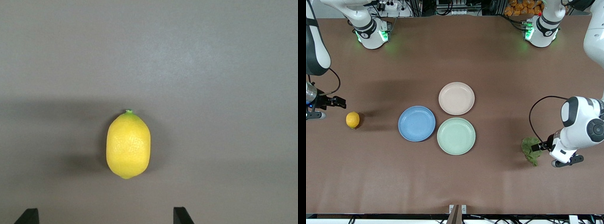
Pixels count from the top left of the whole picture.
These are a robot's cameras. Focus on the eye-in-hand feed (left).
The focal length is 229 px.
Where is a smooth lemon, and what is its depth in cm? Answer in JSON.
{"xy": [128, 145], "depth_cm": 28.9}
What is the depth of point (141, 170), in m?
0.30
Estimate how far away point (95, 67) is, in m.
0.32
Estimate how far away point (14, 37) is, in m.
0.32
